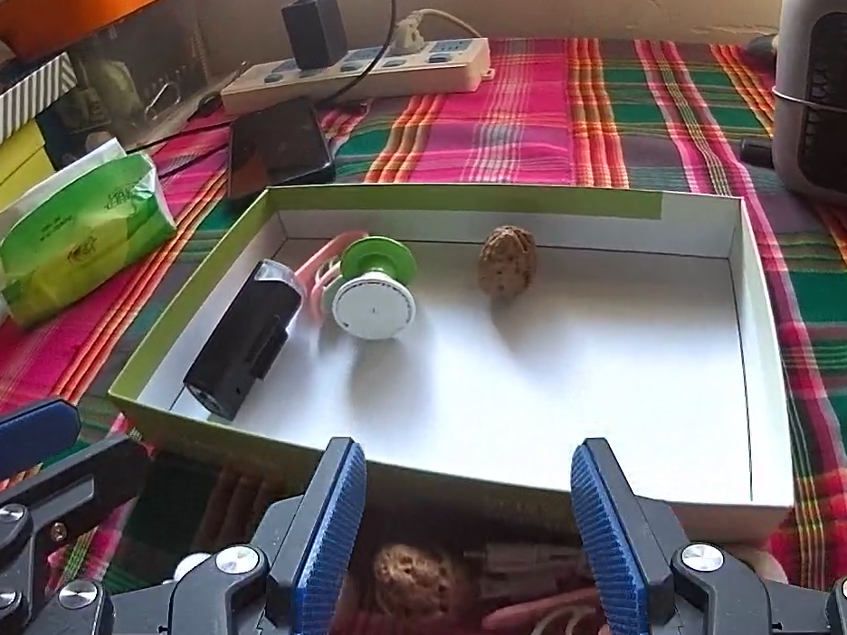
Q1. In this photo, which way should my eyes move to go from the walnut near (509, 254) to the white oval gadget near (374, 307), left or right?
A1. Left

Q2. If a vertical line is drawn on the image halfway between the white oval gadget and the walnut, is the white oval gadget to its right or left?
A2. Left

